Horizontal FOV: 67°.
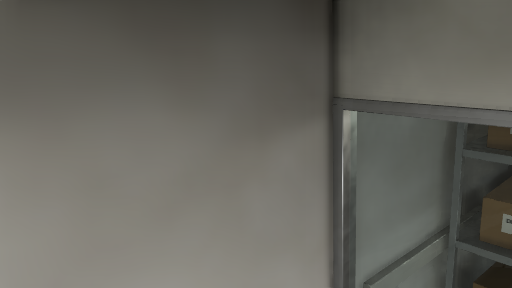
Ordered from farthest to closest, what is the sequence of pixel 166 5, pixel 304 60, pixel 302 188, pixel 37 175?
pixel 302 188 > pixel 304 60 > pixel 166 5 > pixel 37 175

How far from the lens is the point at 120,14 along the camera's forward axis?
2.340 feet

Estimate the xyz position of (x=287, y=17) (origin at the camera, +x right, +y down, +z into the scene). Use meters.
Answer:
(0.080, -0.320, 0.971)

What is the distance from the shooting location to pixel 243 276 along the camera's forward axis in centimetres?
101.3

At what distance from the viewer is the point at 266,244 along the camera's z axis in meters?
1.048

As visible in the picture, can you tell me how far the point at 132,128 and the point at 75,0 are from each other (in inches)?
9.73

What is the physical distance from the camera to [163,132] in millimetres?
805

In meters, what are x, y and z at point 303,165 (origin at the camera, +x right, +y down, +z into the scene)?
(0.135, 0.061, 1.094)

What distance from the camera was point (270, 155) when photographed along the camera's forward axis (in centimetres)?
100.7

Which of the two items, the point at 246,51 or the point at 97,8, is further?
the point at 246,51

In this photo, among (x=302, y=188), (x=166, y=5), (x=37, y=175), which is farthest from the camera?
(x=302, y=188)

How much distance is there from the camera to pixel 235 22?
0.875m

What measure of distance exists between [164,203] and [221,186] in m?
0.149

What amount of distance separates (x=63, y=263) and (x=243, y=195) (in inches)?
16.69

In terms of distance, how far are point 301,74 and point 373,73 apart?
18.8 centimetres

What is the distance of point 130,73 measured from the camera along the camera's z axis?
0.742 metres

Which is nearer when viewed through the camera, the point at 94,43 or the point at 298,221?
the point at 94,43

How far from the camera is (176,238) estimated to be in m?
0.865

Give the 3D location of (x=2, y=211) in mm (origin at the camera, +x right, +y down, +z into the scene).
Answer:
(-424, 113, 642)

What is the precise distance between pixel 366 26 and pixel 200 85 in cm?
47.1

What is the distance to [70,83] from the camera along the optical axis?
0.678 meters

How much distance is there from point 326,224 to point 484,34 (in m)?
0.679

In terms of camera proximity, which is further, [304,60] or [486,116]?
[304,60]
